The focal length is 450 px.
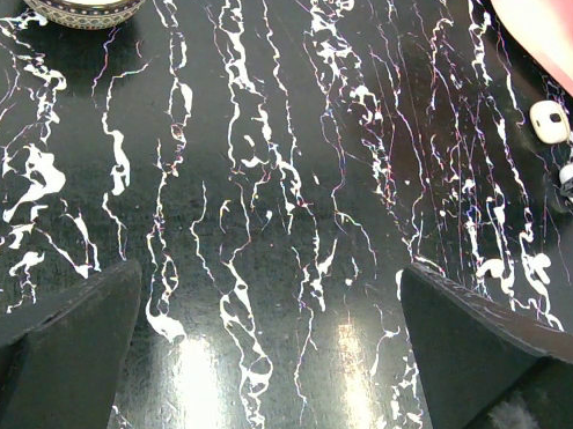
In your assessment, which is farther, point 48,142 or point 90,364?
point 48,142

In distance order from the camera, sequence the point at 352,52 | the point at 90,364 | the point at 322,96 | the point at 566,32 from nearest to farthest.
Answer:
the point at 90,364
the point at 322,96
the point at 352,52
the point at 566,32

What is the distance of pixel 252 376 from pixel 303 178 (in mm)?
171

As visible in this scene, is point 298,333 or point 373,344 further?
point 373,344

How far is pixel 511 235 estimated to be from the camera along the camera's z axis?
19.23 inches

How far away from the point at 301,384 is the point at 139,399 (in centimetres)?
12.1

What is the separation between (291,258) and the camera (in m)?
0.38

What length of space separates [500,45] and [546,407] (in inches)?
23.90

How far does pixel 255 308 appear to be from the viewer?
352 mm

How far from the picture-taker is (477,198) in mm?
483

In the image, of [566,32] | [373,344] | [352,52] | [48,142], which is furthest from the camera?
[566,32]

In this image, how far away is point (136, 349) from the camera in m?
0.31

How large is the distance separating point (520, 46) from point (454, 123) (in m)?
0.19

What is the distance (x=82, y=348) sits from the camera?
0.10 meters

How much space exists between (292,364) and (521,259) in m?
0.29

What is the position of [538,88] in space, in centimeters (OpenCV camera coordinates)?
(32.5, -16.3, 58.4)

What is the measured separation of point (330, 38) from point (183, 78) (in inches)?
6.64

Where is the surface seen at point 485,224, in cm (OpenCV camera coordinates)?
(20.9, 1.1, 47.7)

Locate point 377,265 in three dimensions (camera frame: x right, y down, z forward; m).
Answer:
(0.082, 0.046, 0.409)

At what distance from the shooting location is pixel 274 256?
0.37 meters

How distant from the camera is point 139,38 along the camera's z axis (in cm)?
37.5

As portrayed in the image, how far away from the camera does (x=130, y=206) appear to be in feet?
1.10

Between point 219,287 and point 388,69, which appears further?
point 388,69
